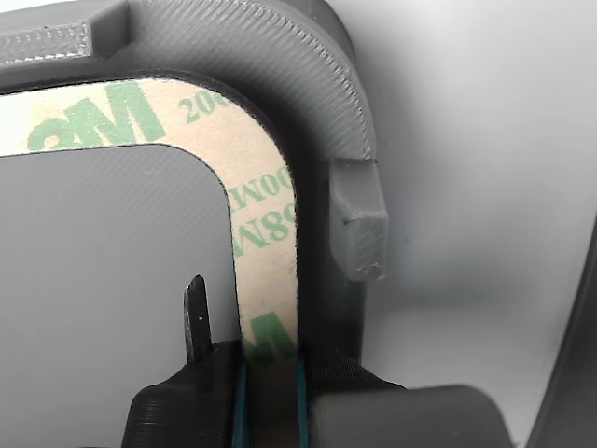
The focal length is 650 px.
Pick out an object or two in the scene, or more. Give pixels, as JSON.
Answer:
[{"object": "gray box", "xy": [317, 76]}]

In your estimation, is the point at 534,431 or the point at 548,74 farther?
the point at 534,431

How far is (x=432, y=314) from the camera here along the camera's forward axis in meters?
0.192

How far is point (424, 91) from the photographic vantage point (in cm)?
15.5

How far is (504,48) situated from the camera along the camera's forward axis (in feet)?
0.496

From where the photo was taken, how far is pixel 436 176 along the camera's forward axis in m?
0.168

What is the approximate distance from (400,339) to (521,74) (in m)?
0.090

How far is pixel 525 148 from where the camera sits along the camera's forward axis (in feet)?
0.539

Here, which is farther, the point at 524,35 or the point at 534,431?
the point at 534,431

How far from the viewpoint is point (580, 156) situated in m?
0.167

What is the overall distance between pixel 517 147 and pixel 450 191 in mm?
23

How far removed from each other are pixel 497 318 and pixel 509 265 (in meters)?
0.021

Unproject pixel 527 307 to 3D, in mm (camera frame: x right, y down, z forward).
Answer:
(69, 22, 192)

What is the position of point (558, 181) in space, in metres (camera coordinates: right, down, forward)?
(0.071, -0.016, 0.170)

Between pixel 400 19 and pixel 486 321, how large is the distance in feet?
0.324

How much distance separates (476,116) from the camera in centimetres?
15.9

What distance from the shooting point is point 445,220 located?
0.175 m
